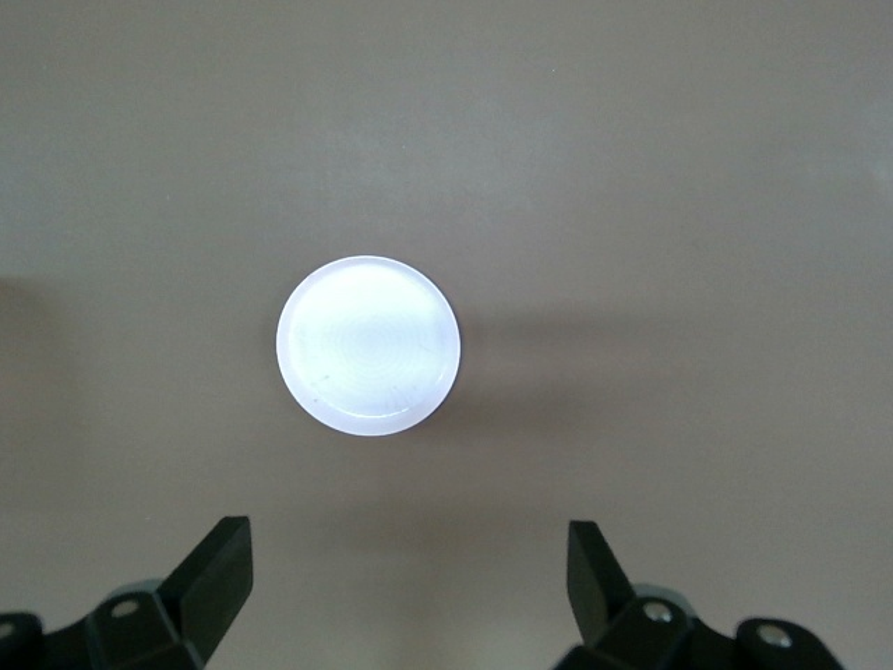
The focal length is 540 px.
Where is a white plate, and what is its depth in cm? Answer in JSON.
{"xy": [366, 346], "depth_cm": 55.2}
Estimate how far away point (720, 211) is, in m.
0.528
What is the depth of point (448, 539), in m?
0.590
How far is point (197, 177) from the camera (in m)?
0.528
